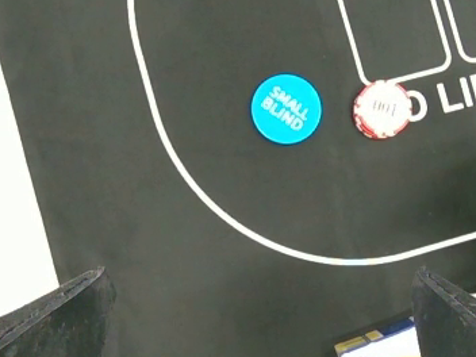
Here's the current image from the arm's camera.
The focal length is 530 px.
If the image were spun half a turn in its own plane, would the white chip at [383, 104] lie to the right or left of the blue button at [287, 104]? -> Left.
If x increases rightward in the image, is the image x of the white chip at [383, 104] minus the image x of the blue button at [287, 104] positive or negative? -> Positive.
